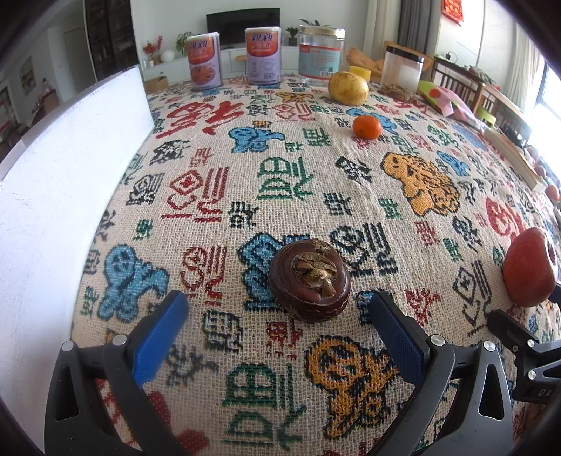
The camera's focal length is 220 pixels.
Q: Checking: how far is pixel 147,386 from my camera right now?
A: approximately 3.1 inches
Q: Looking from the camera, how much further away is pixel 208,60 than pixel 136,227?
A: approximately 5.8 inches
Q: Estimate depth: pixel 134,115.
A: approximately 7.3 inches
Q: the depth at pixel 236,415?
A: approximately 3.0 inches
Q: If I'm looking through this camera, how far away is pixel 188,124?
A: approximately 9.5 inches
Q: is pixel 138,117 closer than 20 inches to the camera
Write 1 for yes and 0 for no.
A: 1
